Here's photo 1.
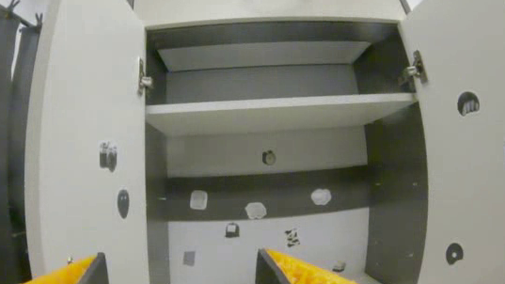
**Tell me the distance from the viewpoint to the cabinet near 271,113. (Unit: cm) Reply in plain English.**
The z-distance from the camera to the cabinet near 271,113 is 50.4 centimetres.

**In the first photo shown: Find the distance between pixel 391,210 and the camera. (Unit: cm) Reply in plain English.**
The scene depth at pixel 391,210 is 57.7 centimetres.

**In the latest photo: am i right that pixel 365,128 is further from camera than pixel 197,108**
Yes

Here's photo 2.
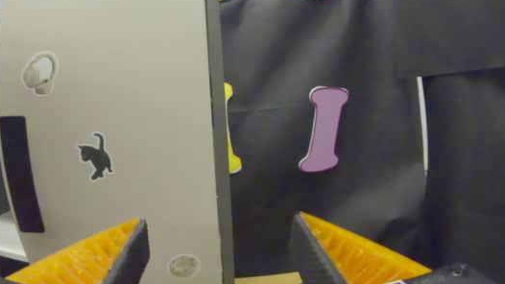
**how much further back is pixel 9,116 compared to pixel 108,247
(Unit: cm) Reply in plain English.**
Seen from the camera, pixel 9,116 lies further off than pixel 108,247 by about 16.9 centimetres.

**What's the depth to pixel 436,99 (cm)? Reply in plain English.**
The image puts pixel 436,99 at a depth of 76.2 centimetres.

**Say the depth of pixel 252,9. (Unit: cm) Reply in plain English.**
The image puts pixel 252,9 at a depth of 80.0 centimetres.

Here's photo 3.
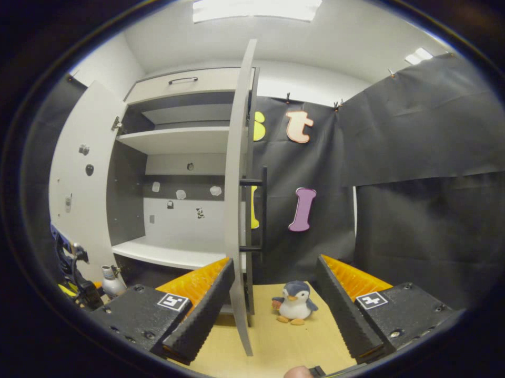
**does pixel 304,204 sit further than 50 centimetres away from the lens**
Yes

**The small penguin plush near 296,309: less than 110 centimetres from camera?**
Yes

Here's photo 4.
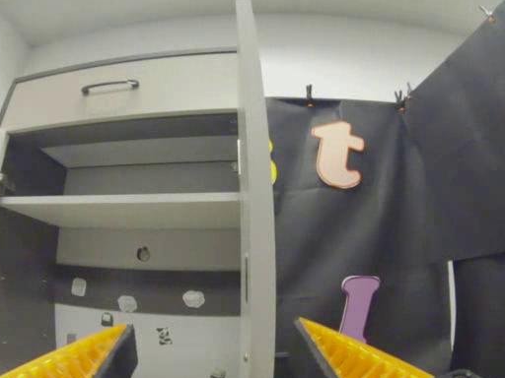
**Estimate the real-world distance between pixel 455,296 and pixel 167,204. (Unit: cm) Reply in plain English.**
The distance separating pixel 455,296 and pixel 167,204 is roughly 91.7 centimetres.

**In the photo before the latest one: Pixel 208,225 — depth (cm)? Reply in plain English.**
From the lens, pixel 208,225 is about 61.7 centimetres away.

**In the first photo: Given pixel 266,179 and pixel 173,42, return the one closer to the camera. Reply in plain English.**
Between pixel 266,179 and pixel 173,42, the one more in the foreground is pixel 173,42.

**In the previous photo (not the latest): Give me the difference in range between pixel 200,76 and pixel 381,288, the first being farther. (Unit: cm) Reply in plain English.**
Along the optical axis, pixel 200,76 is offset behind pixel 381,288 by 36.9 centimetres.

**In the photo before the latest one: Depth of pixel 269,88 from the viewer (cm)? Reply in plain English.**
The range from the camera to pixel 269,88 is 102.8 centimetres.

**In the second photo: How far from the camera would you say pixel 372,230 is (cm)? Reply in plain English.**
The z-distance from the camera to pixel 372,230 is 98.6 centimetres.

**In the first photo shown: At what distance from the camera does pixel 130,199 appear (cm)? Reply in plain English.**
Pixel 130,199 appears at a camera distance of 33.8 centimetres.

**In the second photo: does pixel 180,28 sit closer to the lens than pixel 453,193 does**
Yes

